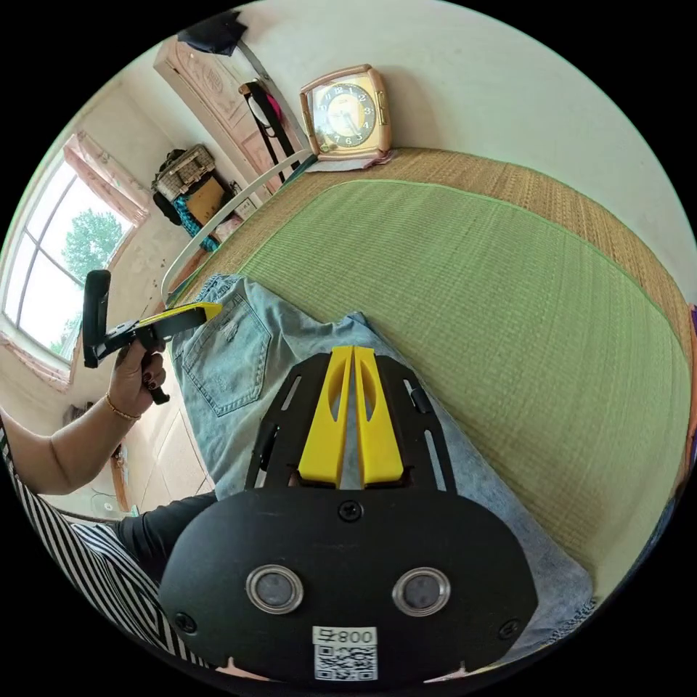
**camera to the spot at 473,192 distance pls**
254 mm

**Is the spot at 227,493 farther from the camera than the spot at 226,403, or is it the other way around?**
The spot at 226,403

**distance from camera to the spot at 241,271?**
369 mm

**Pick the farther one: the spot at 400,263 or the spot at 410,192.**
The spot at 410,192

